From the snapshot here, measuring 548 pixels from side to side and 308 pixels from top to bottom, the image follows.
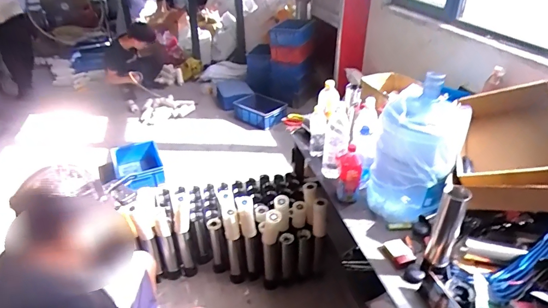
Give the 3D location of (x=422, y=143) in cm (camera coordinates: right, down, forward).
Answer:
(45.9, -3.1, 115.7)

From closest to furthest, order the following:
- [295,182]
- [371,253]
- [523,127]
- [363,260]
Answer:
[371,253] → [523,127] → [363,260] → [295,182]

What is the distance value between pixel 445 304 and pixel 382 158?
1.655ft

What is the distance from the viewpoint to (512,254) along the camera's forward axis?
106.1 cm

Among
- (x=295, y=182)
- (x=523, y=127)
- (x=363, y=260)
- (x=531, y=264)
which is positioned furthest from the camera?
(x=295, y=182)

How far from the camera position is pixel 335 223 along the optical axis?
2055 millimetres

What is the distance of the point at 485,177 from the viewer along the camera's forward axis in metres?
1.13

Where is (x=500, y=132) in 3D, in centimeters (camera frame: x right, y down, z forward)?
(83.2, -7.7, 137.9)

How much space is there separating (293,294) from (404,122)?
1022mm

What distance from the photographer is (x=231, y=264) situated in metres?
1.83

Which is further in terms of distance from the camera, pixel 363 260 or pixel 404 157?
pixel 363 260

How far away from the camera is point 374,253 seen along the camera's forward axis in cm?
120.3

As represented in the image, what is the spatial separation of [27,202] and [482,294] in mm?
1176

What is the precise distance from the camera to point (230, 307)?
1.73 metres

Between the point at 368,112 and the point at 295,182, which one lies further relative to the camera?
the point at 295,182

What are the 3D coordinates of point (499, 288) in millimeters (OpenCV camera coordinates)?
(597, 357, 995)

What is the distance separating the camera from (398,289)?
106.8 cm

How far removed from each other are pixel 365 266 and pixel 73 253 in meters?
1.28

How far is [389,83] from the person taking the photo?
2181 mm

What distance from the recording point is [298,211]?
174.1 cm

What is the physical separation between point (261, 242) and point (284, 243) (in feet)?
0.38

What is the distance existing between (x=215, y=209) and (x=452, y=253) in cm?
114.4

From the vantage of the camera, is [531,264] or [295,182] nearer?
[531,264]
